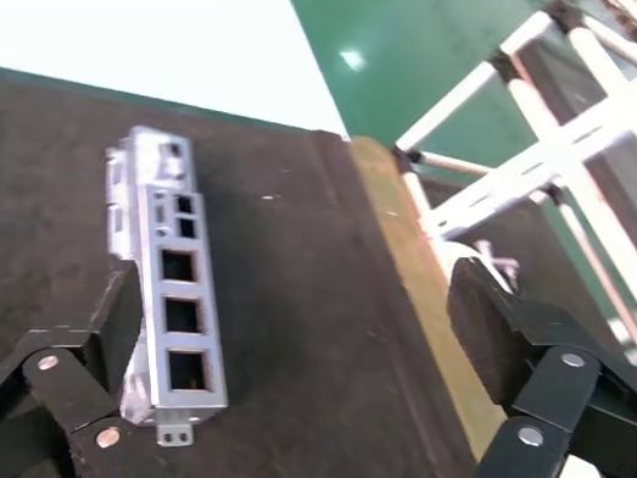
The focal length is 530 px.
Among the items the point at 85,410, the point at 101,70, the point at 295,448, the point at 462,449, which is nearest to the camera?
the point at 85,410

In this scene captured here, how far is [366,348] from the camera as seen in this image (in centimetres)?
31.5

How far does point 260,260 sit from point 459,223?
23.1 cm

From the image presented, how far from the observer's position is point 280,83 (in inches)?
26.12

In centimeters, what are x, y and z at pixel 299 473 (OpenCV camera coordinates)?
(-0.9, 10.9, 24.4)

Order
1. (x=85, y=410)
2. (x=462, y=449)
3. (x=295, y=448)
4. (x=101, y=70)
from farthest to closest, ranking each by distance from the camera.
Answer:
(x=101, y=70) → (x=462, y=449) → (x=295, y=448) → (x=85, y=410)

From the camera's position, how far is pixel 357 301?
0.332 meters

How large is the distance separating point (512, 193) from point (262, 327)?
0.260 m

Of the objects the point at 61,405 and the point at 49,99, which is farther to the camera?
the point at 49,99

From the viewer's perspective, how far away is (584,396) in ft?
0.329

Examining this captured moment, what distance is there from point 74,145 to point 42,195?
0.039 m

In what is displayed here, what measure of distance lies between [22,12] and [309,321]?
0.366m

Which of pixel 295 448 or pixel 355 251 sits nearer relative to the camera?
pixel 295 448

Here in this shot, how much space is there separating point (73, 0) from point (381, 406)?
17.71 inches

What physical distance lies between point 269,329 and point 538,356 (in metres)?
0.174

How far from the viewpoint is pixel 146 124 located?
0.989 feet

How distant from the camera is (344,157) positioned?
39.8 cm

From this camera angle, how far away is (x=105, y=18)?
50.0cm

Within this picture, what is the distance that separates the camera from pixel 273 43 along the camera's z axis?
27.33 inches

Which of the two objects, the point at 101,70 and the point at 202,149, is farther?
the point at 101,70

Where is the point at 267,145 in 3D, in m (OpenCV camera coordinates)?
(-0.036, -0.063, 0.360)

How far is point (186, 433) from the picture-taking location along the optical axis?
0.698 feet

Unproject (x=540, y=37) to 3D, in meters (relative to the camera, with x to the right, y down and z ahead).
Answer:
(0.554, -0.508, 1.410)
